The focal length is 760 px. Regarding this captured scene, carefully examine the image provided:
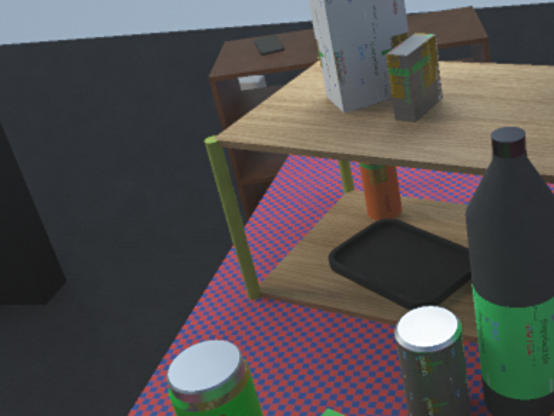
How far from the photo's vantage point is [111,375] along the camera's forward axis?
243.9 cm

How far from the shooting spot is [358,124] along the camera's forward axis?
886mm

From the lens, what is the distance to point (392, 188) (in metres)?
1.093

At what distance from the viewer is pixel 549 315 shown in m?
0.682

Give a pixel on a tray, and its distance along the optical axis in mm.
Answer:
(403,264), 1014 mm

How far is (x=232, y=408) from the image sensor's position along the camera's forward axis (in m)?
0.700

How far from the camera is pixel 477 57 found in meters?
2.158

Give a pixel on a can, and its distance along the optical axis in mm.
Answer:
[433,371], 718 mm

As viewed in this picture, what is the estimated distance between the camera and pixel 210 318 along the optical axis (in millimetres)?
1028
